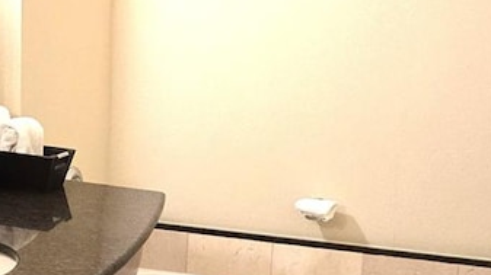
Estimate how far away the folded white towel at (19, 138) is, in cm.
241.2
